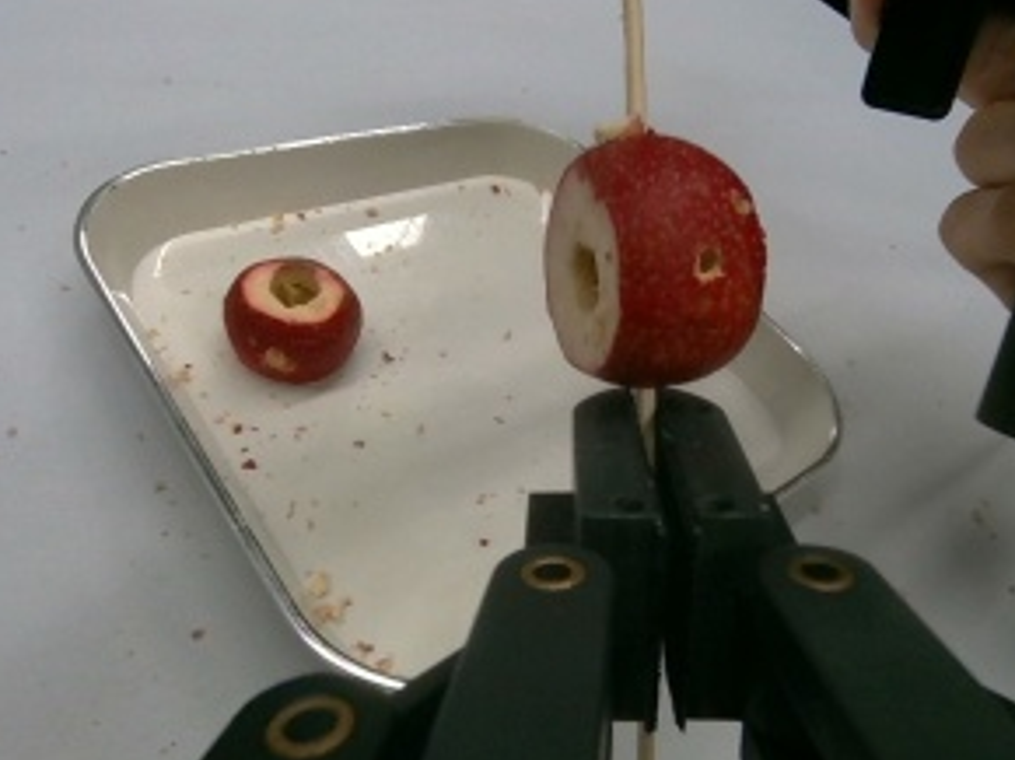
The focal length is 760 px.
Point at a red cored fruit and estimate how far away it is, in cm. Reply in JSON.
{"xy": [292, 309], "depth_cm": 16.4}
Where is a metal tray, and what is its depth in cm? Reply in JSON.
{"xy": [376, 471], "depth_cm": 16.5}
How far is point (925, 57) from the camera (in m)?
0.136
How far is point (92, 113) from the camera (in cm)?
21.7
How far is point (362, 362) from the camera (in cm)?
18.3
